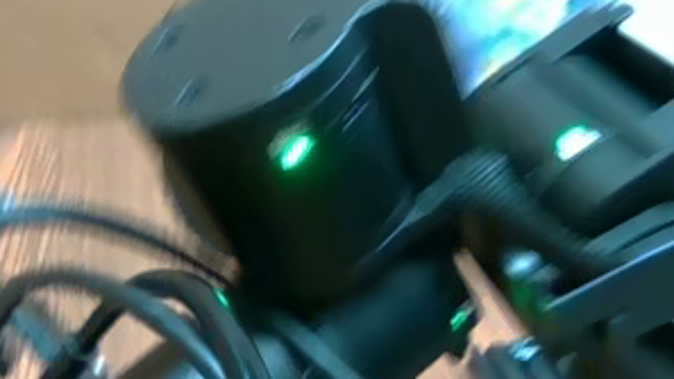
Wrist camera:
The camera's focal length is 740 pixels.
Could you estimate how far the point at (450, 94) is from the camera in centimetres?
17.3
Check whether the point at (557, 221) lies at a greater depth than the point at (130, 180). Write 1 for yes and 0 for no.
0
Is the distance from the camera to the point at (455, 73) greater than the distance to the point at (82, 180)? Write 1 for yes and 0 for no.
0
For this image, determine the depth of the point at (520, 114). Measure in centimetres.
22.0
